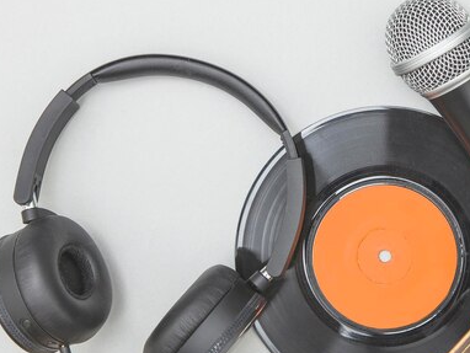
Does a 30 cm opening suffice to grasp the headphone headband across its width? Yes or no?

yes

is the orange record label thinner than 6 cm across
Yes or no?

no

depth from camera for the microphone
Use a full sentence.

The image puts the microphone at a depth of 61.5 cm.

